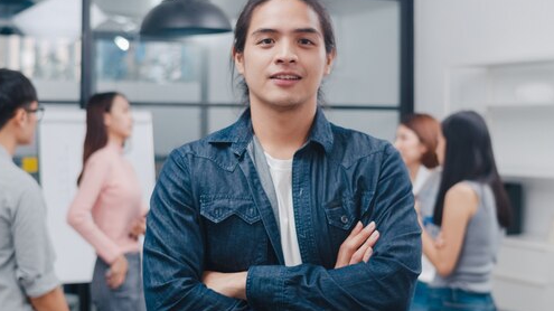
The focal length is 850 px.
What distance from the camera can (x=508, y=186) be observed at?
4861mm

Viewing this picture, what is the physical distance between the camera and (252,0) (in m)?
1.50

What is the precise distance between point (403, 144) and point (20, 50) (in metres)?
2.30

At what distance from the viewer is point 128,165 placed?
12.2 feet

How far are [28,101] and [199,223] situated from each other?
110 centimetres

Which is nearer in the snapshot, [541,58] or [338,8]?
[541,58]

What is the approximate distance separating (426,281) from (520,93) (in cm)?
196

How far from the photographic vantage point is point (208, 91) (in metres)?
5.24

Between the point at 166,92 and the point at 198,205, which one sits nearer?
the point at 198,205

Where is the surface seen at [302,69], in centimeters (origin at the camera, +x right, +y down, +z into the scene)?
(4, -15, 144)

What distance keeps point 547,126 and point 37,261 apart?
3455mm

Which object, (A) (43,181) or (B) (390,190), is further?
(A) (43,181)

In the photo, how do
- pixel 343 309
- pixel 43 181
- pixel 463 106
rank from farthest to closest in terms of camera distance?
1. pixel 463 106
2. pixel 43 181
3. pixel 343 309

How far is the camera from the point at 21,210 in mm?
2169

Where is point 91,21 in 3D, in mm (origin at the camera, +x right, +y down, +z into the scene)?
(-1077, -775, 4910)

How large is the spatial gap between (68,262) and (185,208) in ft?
10.1

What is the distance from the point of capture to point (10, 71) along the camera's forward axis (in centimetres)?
241

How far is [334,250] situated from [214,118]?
3836mm

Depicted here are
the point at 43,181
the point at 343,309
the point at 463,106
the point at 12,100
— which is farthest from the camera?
the point at 463,106

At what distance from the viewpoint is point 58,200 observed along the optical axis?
14.3 feet

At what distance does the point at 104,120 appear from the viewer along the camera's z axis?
12.4 feet

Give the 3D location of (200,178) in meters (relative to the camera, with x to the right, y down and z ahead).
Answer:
(-0.13, 0.04, 1.46)

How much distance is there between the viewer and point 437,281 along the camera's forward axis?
9.83ft
